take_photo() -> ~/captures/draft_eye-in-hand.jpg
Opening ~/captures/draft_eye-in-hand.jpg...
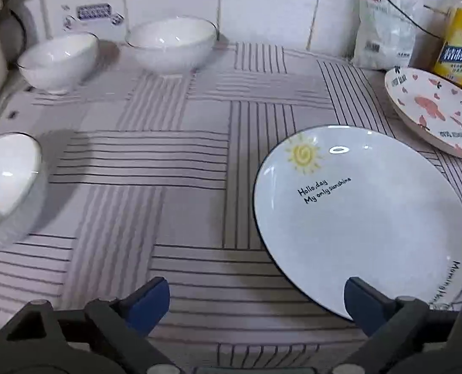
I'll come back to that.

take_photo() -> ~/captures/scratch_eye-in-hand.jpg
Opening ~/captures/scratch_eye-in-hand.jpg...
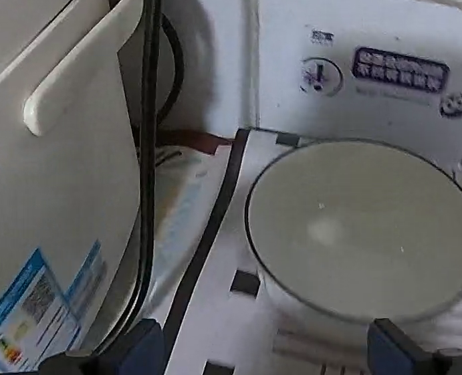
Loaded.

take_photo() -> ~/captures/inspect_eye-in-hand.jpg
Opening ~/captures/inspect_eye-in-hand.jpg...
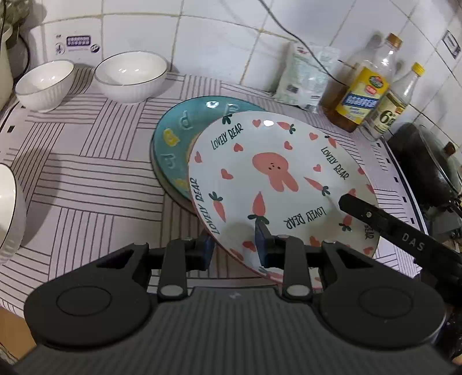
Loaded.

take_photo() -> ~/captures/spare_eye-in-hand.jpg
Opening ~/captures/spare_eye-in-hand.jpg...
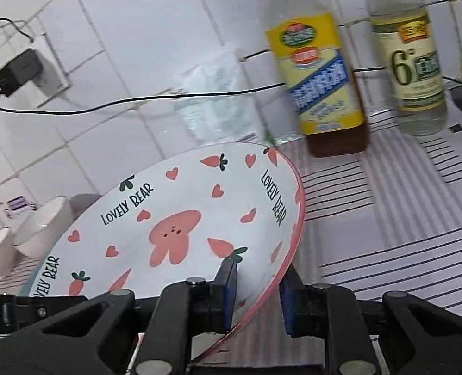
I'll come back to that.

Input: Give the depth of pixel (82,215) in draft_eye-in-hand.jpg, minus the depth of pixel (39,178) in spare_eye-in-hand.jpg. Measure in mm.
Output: -302 millimeters
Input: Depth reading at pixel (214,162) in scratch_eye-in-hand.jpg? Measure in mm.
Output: approximately 348 millimeters
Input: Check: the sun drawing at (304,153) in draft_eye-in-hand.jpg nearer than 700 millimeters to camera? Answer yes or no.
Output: yes
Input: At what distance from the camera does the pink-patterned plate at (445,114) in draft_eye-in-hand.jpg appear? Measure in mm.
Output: approximately 388 millimeters
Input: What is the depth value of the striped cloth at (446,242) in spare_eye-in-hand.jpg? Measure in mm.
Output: approximately 223 millimeters
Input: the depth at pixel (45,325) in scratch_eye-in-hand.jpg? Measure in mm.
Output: approximately 198 millimeters
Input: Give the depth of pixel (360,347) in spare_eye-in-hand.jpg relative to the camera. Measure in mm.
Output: approximately 62 millimeters
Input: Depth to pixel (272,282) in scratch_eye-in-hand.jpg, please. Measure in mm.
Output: approximately 211 millimeters
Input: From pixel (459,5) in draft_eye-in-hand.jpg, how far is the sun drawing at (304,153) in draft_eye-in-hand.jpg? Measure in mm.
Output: approximately 394 millimeters
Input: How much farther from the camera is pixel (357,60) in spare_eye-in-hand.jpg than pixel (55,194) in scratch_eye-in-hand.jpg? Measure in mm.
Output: 208 millimeters
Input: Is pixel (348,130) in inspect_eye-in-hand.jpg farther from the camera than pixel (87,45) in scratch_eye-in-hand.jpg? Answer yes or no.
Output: yes
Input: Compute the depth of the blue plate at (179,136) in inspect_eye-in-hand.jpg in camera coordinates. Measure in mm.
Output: approximately 272 millimeters
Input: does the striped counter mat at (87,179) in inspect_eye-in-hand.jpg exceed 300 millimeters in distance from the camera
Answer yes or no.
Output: no
